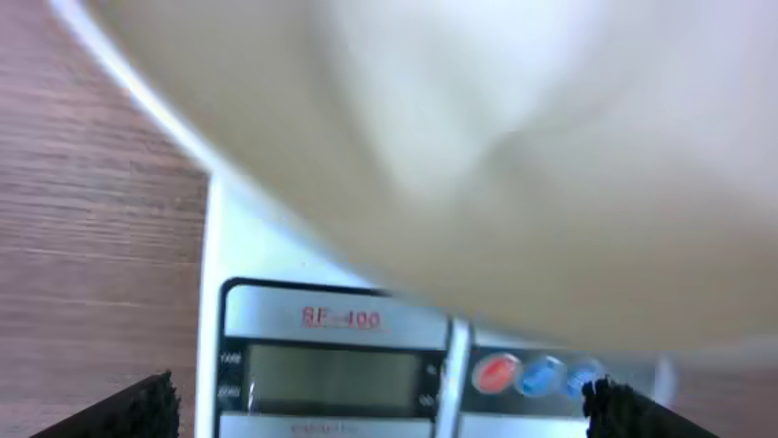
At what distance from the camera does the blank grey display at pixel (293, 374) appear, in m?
0.130 metres
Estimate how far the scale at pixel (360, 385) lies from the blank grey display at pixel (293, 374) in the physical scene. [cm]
2.0 centimetres
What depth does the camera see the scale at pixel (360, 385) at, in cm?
13.3 centimetres
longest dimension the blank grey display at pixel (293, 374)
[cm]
5.0 centimetres
